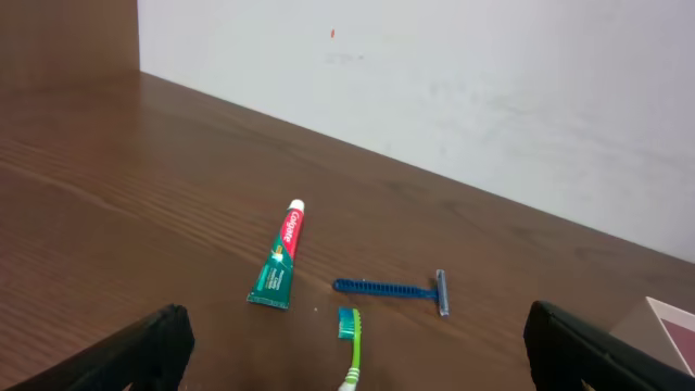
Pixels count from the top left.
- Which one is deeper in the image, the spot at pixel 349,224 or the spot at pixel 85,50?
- The spot at pixel 85,50 is deeper.
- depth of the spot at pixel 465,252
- That's 17.3 inches.
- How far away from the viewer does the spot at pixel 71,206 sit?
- The depth is 13.1 inches.
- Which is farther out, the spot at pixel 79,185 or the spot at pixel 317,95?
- The spot at pixel 317,95 is the more distant one.
